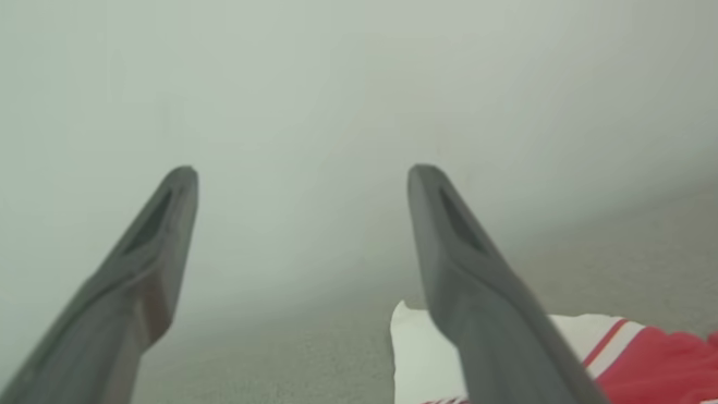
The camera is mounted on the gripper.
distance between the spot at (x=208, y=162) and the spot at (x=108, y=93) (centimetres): 9.9
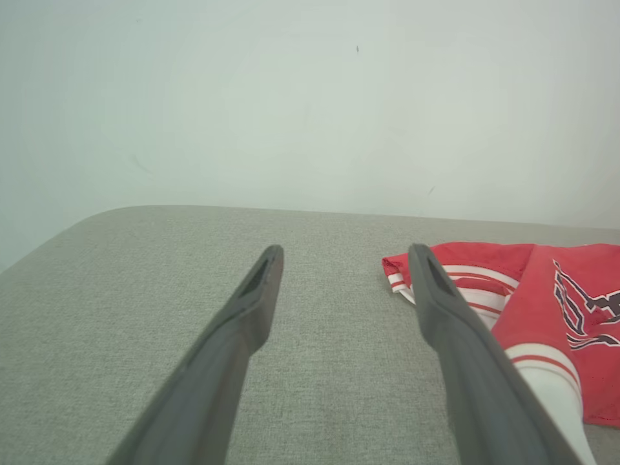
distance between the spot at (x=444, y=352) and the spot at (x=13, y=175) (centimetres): 84.7
